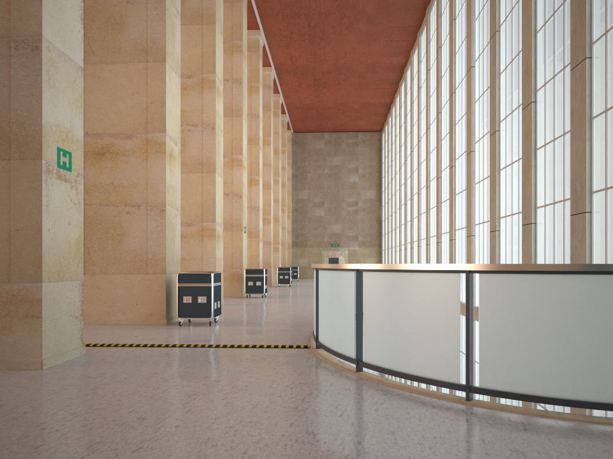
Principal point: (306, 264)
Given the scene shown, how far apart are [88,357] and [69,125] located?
435cm

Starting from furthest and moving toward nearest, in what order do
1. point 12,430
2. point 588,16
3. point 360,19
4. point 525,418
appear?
1. point 360,19
2. point 588,16
3. point 525,418
4. point 12,430

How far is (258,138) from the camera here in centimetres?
3523

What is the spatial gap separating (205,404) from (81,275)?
4977 millimetres

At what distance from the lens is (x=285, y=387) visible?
7568mm

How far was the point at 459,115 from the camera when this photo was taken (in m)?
24.6

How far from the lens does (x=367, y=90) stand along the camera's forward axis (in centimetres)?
4743

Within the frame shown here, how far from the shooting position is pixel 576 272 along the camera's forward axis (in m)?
6.03

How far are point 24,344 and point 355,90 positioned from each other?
4306 centimetres

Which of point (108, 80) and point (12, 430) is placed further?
point (108, 80)

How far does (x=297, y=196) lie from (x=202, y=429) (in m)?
57.9

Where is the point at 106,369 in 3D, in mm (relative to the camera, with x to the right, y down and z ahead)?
(-3365, 1765, 8903)

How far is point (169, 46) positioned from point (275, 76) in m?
29.3

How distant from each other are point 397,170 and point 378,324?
135 feet

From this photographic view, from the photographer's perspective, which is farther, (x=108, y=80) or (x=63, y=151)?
(x=108, y=80)

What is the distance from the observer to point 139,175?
15512 mm

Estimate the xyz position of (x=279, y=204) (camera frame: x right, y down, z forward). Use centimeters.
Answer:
(-245, -548, 4873)

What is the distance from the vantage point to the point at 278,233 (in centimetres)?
4838

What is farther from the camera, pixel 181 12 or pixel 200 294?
pixel 181 12

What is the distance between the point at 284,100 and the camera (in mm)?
50191

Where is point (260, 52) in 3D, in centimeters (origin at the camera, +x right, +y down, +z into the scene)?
(-309, -1428, 3575)

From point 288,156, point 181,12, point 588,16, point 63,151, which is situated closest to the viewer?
point 63,151

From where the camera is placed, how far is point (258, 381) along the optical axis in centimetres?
799
